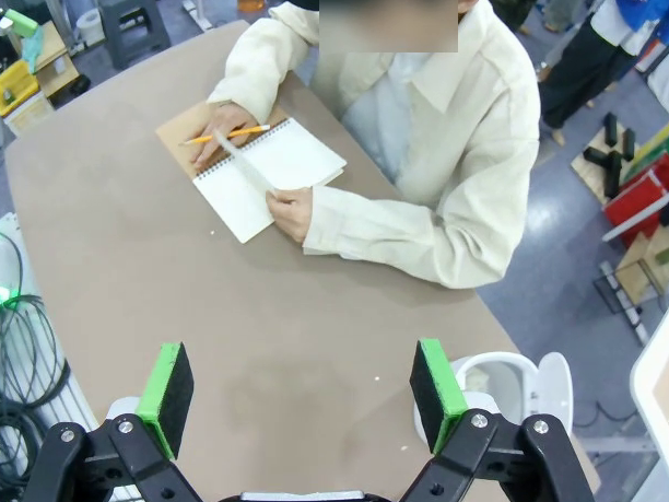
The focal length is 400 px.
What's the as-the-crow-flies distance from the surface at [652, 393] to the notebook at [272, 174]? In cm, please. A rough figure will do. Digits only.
87
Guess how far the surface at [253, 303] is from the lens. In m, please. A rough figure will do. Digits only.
0.56
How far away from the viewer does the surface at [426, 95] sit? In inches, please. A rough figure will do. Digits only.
20
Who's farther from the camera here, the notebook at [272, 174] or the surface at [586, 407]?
surface at [586, 407]
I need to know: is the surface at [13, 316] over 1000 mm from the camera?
No.
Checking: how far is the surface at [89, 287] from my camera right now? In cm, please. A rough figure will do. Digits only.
53
